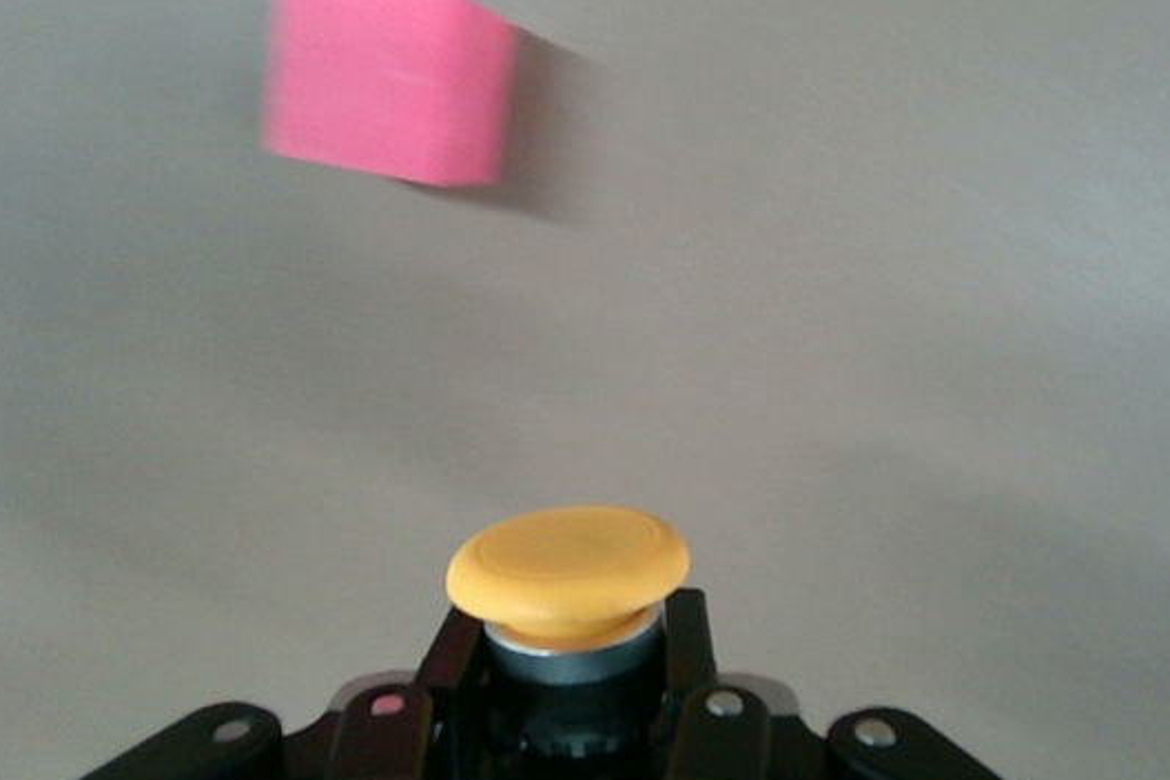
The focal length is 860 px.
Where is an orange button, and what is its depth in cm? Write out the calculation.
Position in the image: (568, 577)
Endpoints: (448, 578), (683, 578)
Size in pixels = 683 - 448 = 235 px
Actual size ~ 3.5 cm
Distance from the camera = focal length * actual size / size in pixels = 860 * 3.5 / 235 = 12.8 cm
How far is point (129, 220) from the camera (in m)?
0.358
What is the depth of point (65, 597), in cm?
40.6
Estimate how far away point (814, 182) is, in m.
0.311
